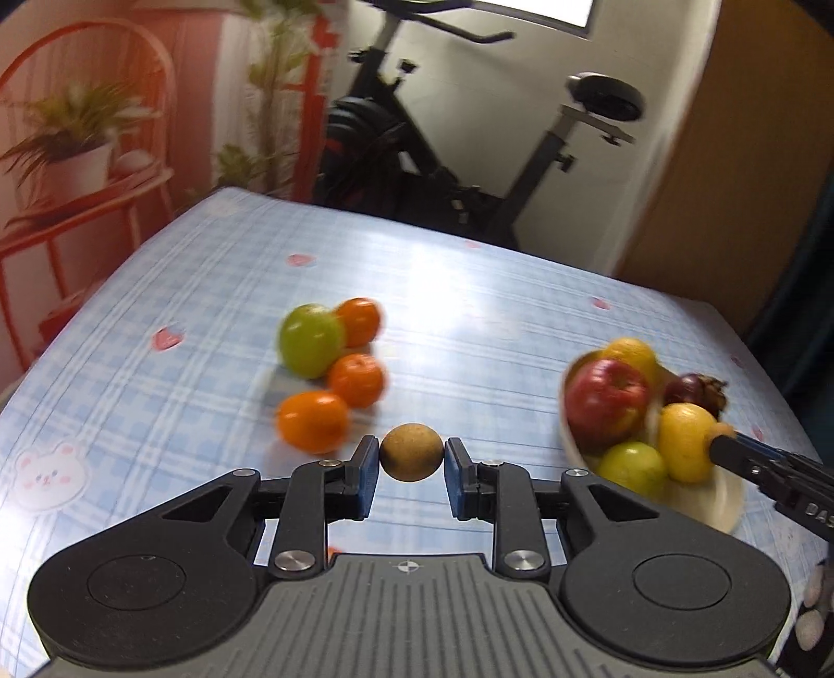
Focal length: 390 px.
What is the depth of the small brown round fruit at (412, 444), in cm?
13.9
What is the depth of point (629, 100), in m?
0.63
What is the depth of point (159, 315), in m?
0.28
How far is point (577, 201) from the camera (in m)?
1.14
